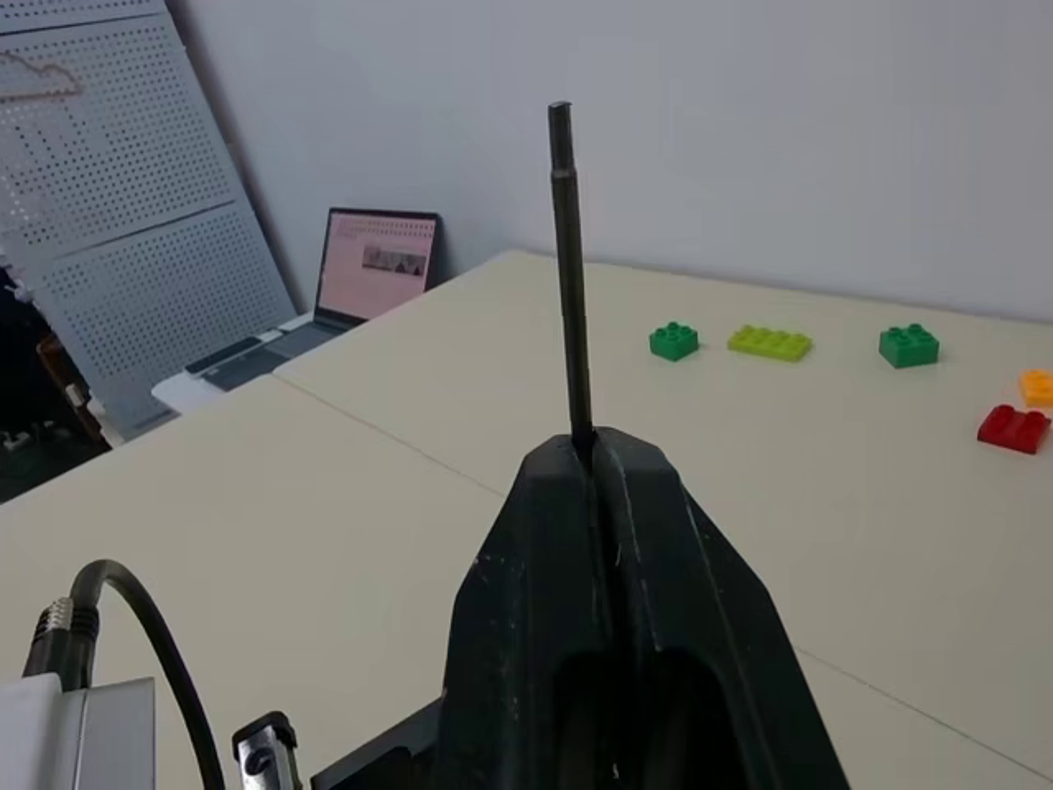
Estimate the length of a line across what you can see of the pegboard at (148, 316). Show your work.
Actual size: about 44.2 cm
Endpoints: (76, 360), (265, 247)
Size in pixels = sqrt((265 - 76)^2 + (360 - 247)^2) = 220 px
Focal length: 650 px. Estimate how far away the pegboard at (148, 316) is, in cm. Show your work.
Distance from the camera = focal length * actual size / size in pixels = 650 * 44.2 / 220 = 130.6 cm
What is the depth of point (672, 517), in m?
0.071
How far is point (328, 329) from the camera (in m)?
1.162
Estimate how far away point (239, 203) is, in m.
1.391
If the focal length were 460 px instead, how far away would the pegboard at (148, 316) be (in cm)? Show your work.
Distance from the camera = focal length * actual size / size in pixels = 460 * 44.2 / 220 = 92.4 cm
